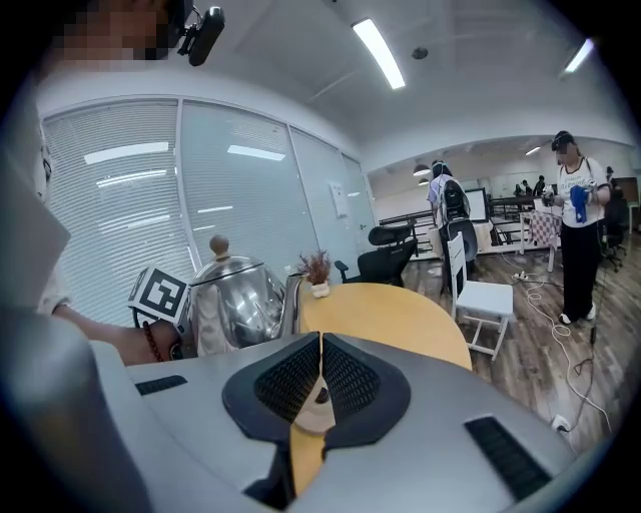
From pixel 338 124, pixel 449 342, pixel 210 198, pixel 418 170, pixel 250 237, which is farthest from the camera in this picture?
pixel 418 170

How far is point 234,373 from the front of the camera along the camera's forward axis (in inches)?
2.16

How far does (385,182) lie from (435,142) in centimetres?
176.8

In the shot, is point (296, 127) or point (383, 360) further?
point (296, 127)

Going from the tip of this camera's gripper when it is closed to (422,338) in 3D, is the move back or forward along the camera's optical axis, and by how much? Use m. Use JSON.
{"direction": "forward", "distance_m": 0.256}

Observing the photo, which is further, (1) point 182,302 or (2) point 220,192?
(2) point 220,192

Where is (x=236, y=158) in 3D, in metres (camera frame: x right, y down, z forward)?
(-0.639, -0.746, 0.933)

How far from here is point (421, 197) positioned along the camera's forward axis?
342.0cm

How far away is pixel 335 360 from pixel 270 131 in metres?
1.763

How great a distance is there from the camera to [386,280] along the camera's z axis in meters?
1.179

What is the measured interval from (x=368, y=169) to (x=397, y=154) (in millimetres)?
679

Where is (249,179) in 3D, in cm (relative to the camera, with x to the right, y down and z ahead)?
(-55.0, -59.7, 102.0)

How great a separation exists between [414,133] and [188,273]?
12.448 feet

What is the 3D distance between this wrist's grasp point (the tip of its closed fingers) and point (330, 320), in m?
0.540

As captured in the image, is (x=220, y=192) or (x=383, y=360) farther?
(x=220, y=192)

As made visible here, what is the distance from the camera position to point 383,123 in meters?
2.368

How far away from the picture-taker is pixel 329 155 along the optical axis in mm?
1939

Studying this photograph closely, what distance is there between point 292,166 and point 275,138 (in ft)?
1.086

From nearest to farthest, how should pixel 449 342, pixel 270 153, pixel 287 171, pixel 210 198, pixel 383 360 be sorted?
pixel 383 360 → pixel 449 342 → pixel 210 198 → pixel 270 153 → pixel 287 171

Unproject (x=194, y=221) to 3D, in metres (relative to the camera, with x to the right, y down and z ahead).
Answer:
(-0.749, -0.212, 0.727)

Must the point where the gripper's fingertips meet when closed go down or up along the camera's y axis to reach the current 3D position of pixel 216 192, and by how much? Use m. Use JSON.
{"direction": "up", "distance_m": 0.478}

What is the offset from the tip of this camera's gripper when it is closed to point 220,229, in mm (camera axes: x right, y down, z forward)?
(-633, -230, 742)

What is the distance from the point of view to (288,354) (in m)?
0.078

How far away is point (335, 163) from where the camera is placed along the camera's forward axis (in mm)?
2038

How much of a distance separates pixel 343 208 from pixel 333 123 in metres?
1.672

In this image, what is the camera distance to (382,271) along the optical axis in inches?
42.46

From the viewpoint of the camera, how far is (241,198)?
38.12 inches
